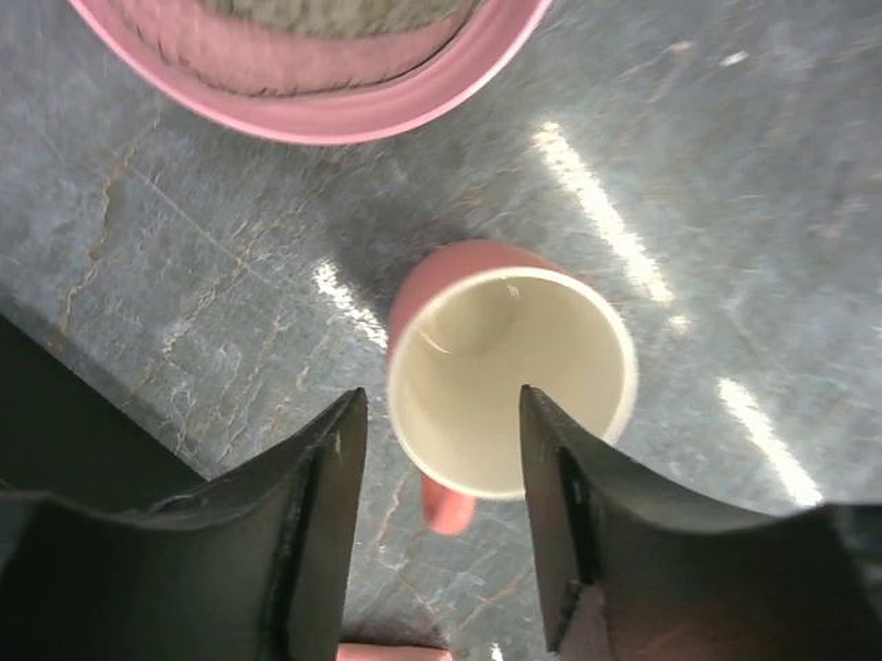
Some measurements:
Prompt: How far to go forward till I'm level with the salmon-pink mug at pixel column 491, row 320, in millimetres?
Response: approx. 99 mm

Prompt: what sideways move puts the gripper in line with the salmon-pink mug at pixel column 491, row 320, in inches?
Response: 0.9 in right

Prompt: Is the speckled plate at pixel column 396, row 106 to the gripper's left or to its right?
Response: left

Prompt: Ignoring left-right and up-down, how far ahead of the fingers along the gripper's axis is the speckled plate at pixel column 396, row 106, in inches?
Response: approx. 4.9 in

